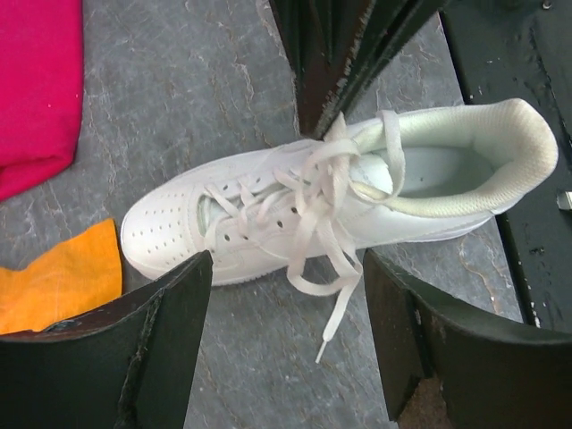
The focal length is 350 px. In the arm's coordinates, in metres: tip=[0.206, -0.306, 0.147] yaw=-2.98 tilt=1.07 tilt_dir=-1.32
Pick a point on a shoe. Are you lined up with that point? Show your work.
Shoe: at (269, 209)
Where the gripper would land if lowered straight down: (302, 264)
Offset right in the picture ~ -0.018 m
Offset up in the picture ~ 0.030 m
Picture right, in the arm's axes = (cos(yaw), sin(yaw)) = (cos(-2.98), sin(-2.98)) = (-0.987, -0.161)
Picture up, in the arm's axes = (-sin(yaw), cos(yaw)) = (0.161, -0.987)
Move = offset right * picture right + offset up * picture up = -0.018 * (-0.987, -0.161) + 0.030 * (0.161, -0.987) = (0.023, -0.027) m
New position = tip + move = (0.206, -0.306) + (0.023, -0.027) = (0.229, -0.333) m
Length of the move = sqrt(0.023**2 + (-0.027)**2) = 0.035 m
Lined up (within 0.02 m)? 0.035 >= 0.02, so no
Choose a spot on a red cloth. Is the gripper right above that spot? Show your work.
Red cloth: at (40, 30)
Where the gripper would land if lowered straight down: (302, 264)
Offset right in the picture ~ -0.265 m
Offset up in the picture ~ 0.233 m
Picture right, in the arm's axes = (cos(yaw), sin(yaw)) = (cos(-2.98), sin(-2.98)) = (-0.987, -0.161)
Picture up, in the arm's axes = (-sin(yaw), cos(yaw)) = (0.161, -0.987)
Move = offset right * picture right + offset up * picture up = -0.265 * (-0.987, -0.161) + 0.233 * (0.161, -0.987) = (0.299, -0.187) m
New position = tip + move = (0.206, -0.306) + (0.299, -0.187) = (0.505, -0.493) m
Length of the move = sqrt(0.299**2 + (-0.187)**2) = 0.353 m
Lined up (within 0.02 m)? 0.353 >= 0.02, so no
